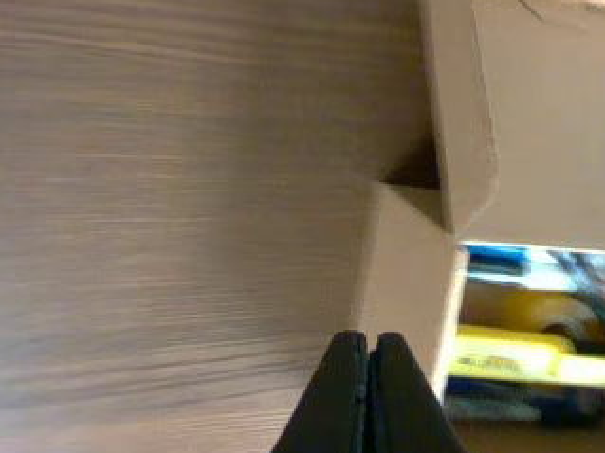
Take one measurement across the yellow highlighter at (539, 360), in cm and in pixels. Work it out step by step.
True span ≈ 2.5 cm
Edge pixels: (538, 382), (542, 334)
Apparent span = sqrt((542 - 538)^2 + (382 - 334)^2) = 48 px
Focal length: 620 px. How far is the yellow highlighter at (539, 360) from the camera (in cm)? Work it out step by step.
Distance from the camera = focal length * true span / apparent span = 620 * 2.5 / 48 = 32.3 cm
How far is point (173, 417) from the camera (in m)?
0.305
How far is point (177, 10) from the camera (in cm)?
27.8
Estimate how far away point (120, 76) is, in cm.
27.6
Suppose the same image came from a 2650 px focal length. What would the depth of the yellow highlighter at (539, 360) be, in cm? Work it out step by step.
Distance from the camera = focal length * true span / apparent span = 2650 * 2.5 / 48 = 138.0 cm
